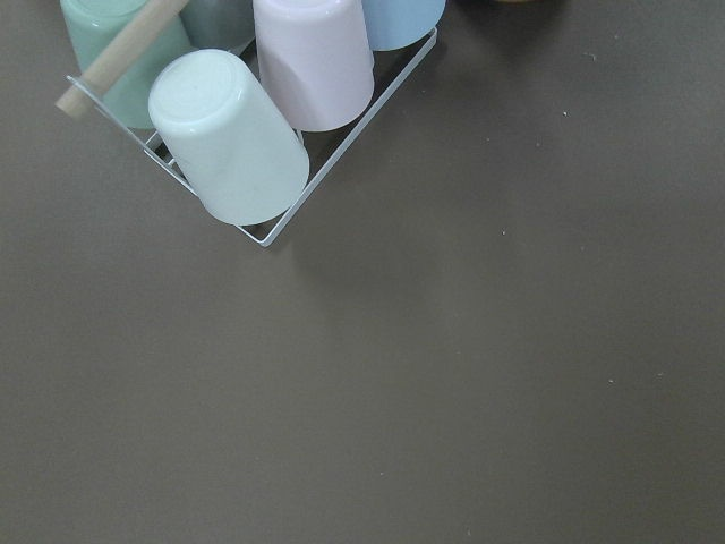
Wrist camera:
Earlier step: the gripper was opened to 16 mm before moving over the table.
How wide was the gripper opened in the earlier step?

16 mm

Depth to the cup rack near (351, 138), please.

~0.429 metres

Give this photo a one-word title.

Cups

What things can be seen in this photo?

Several upside-down pastel cups in a white wire rack with a wooden handle, on a dark surface, with a bit of something else at the top edge.

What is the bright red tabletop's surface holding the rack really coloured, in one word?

Brown

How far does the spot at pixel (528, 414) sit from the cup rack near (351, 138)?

~0.253 metres

